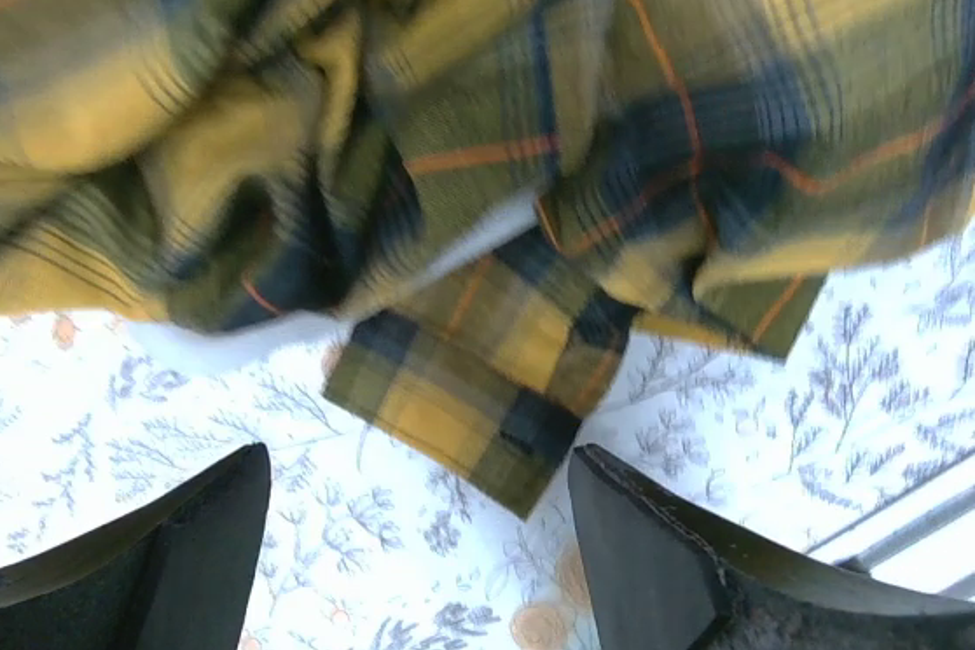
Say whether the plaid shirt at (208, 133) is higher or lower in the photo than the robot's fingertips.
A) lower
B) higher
B
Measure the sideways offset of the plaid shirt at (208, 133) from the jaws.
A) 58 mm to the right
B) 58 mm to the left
B
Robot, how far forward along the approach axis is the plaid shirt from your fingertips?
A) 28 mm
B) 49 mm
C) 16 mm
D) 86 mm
D
